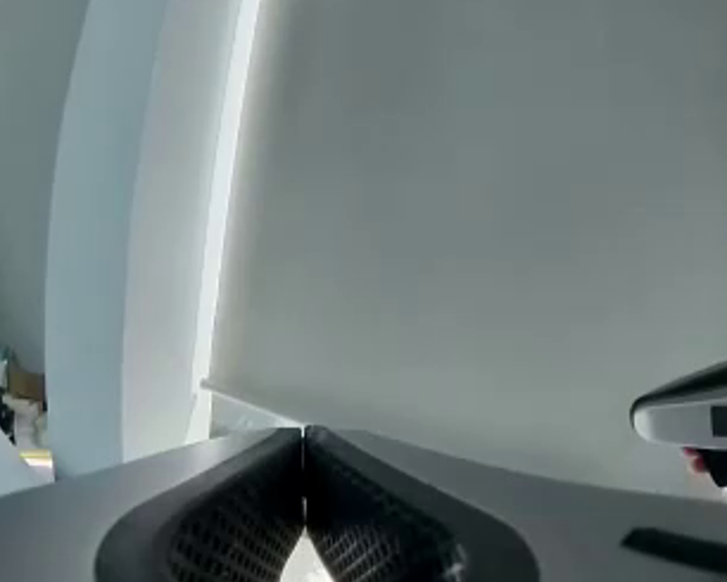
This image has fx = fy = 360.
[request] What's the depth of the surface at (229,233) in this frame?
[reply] The camera is separated from the surface at (229,233) by 0.534 meters.
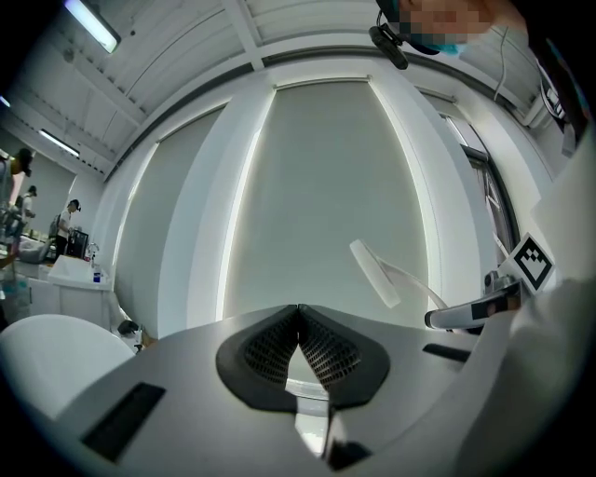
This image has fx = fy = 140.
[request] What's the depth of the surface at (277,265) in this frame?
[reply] The camera is separated from the surface at (277,265) by 0.518 meters.
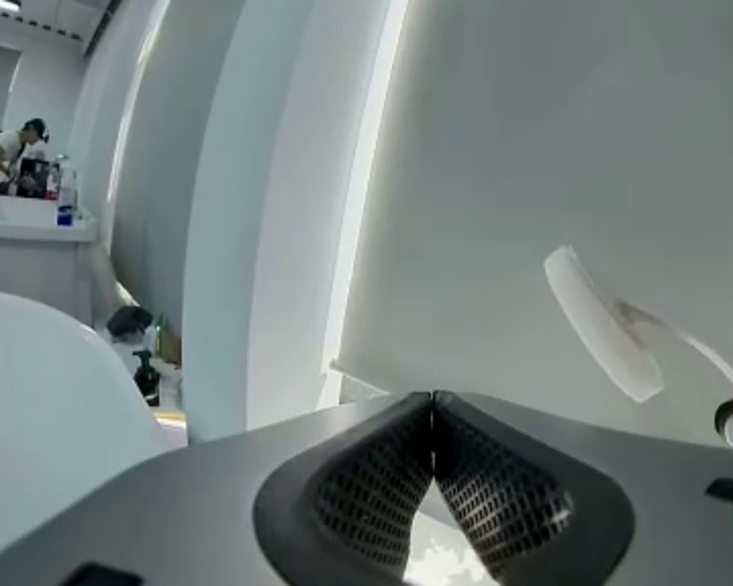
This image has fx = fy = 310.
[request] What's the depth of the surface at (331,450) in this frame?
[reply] The camera is separated from the surface at (331,450) by 0.078 meters.
